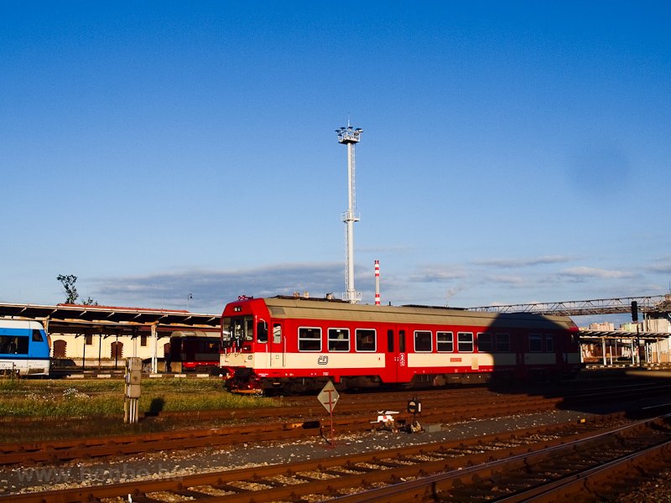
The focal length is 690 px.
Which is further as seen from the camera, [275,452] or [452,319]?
[452,319]

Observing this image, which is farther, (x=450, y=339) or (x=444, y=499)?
(x=450, y=339)

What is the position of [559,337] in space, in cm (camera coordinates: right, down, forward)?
(1225, 469, 3747)

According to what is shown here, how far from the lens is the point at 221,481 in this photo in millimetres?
10672

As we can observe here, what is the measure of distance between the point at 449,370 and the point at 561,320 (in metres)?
11.0

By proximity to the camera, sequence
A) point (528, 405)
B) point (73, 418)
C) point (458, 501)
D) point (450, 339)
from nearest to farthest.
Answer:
point (458, 501), point (73, 418), point (528, 405), point (450, 339)

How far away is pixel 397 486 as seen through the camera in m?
10.3

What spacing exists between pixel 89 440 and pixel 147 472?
8.99 feet

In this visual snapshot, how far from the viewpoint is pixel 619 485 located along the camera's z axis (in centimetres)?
1123

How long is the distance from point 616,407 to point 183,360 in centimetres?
3195

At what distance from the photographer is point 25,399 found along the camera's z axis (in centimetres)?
2244

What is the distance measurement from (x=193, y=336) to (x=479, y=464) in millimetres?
38288

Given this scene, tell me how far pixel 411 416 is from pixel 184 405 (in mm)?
7820

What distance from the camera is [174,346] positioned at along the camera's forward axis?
49906 millimetres

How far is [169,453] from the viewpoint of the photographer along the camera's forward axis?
528 inches

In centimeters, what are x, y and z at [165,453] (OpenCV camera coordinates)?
(-330, 394, 1335)

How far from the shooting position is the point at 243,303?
26125 mm

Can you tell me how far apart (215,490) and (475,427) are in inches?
396

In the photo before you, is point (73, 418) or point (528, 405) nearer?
point (73, 418)

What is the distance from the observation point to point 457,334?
31.5 metres

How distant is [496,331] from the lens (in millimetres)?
33500

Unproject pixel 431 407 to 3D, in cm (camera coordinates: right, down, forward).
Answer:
(320, 518, 2284)

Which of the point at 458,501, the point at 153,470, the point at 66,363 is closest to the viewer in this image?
the point at 458,501
